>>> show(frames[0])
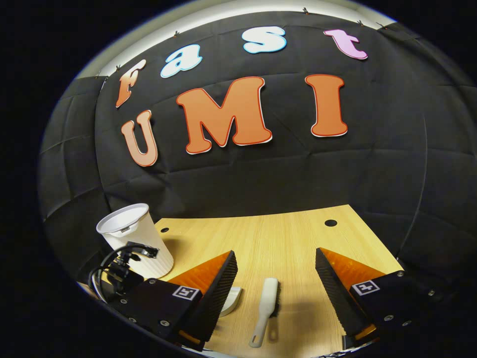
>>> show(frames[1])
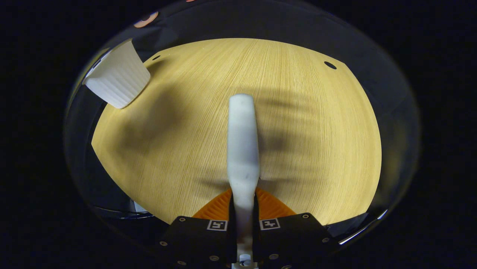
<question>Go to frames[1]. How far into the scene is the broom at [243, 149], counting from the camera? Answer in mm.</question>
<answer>approximately 109 mm</answer>
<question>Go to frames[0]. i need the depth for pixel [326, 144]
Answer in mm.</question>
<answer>approximately 483 mm</answer>
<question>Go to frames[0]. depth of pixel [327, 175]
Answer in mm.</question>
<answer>approximately 528 mm</answer>
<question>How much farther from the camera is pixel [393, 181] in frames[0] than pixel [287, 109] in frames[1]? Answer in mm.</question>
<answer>256 mm</answer>
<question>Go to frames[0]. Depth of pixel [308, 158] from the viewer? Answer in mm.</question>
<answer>approximately 519 mm</answer>
